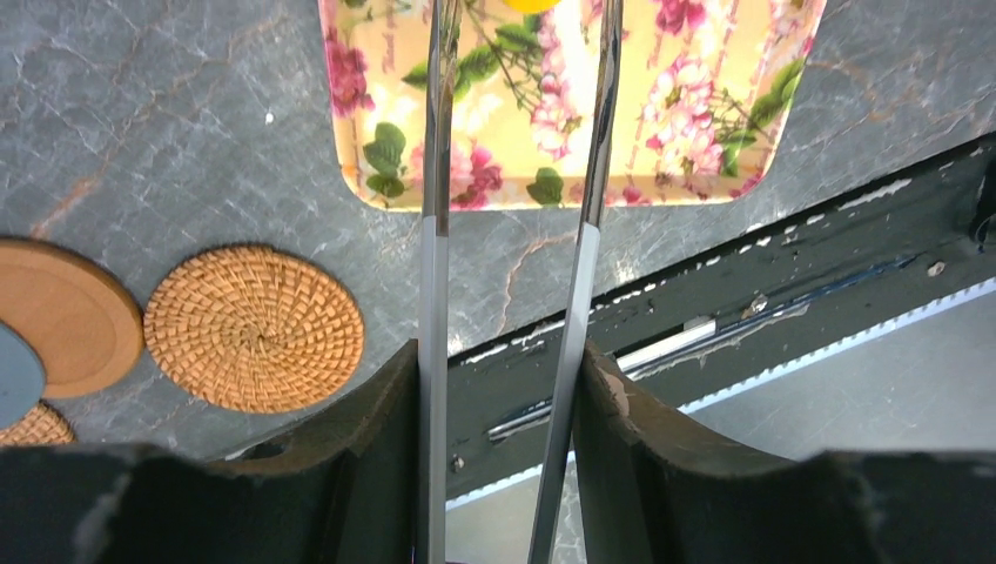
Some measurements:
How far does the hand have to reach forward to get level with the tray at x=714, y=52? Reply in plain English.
Estimated 15.3 centimetres.

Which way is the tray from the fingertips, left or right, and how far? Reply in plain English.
Probably 10.1 centimetres right.

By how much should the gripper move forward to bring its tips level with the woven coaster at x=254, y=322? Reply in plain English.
Roughly 7.2 centimetres.

